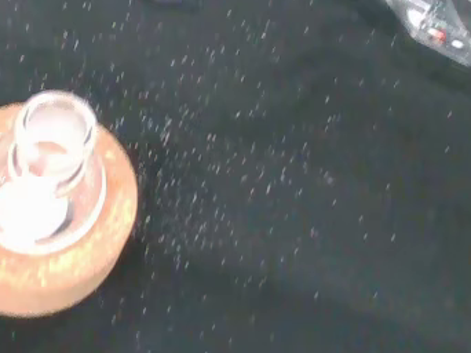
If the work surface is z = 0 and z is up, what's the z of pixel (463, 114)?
It's 0 in up.
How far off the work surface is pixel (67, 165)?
Its height is 3 in.
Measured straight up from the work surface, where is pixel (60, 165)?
Its height is 3 in.
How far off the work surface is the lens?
It's 14 in up.
